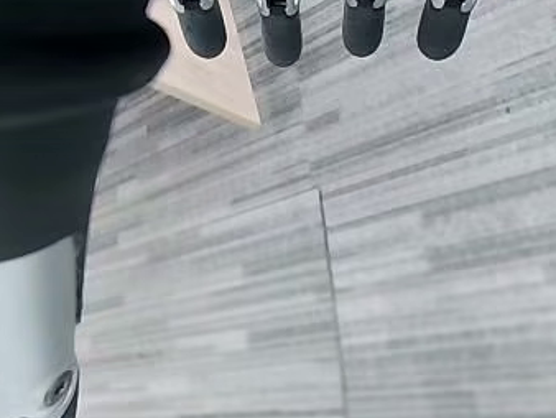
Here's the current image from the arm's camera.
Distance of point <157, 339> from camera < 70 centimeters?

no

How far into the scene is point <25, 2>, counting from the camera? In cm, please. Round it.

around 6 centimeters

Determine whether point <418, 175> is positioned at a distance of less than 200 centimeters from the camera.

yes

